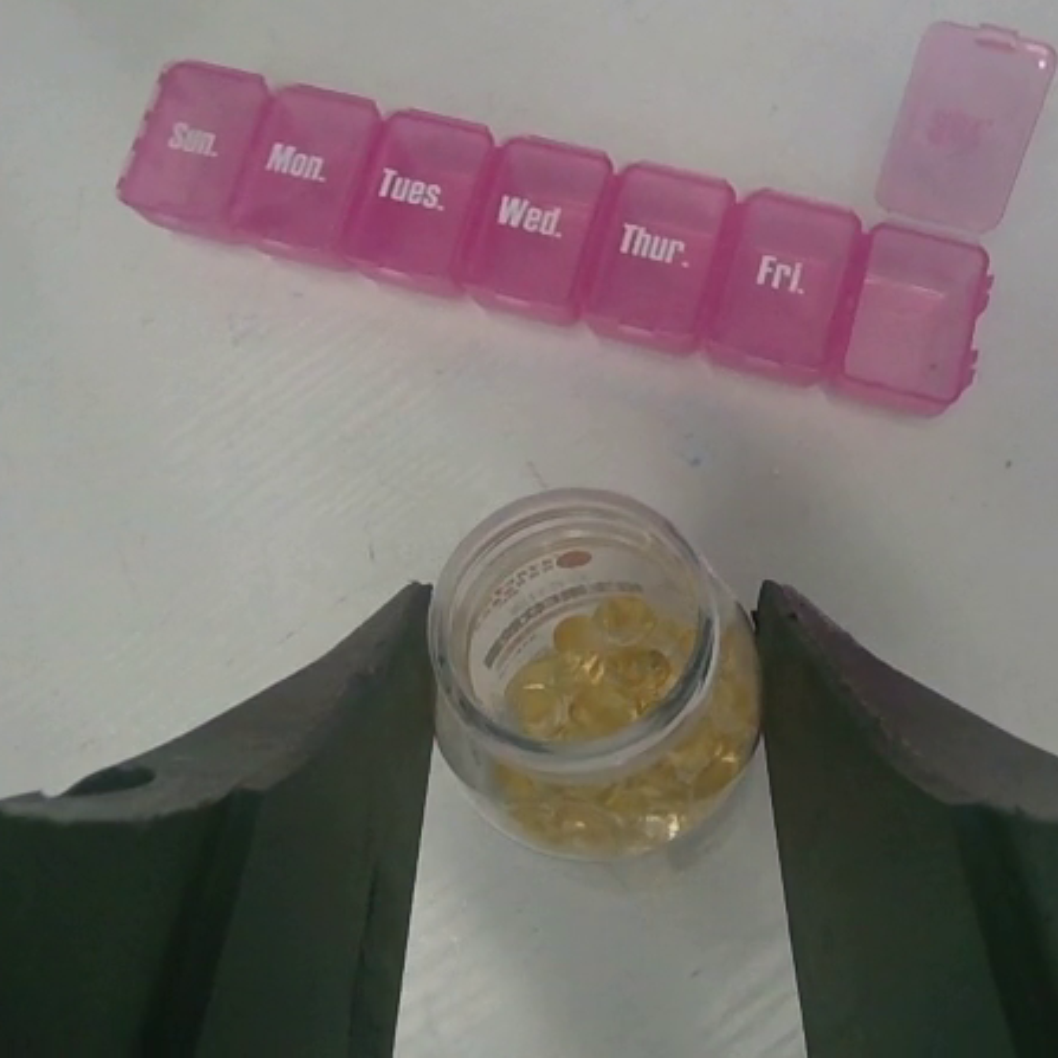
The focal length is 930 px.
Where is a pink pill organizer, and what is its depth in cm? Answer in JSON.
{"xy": [775, 282], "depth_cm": 20.0}
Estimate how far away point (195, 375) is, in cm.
22.8
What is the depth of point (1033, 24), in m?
0.232
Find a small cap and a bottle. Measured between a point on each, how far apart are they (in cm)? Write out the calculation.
Small cap: pixel (978, 81), depth ≈ 18.9 cm
Bottle: pixel (590, 642), depth ≈ 12.1 cm
Gap in the image plane ≈ 13.1 cm
Depth gap = 18.9 − 12.1 = 6.8 cm
Total distance = √(gap in the image plane² + depth gap²) = √(13.1² + 6.8²) = 14.8 cm
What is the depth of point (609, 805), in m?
0.113
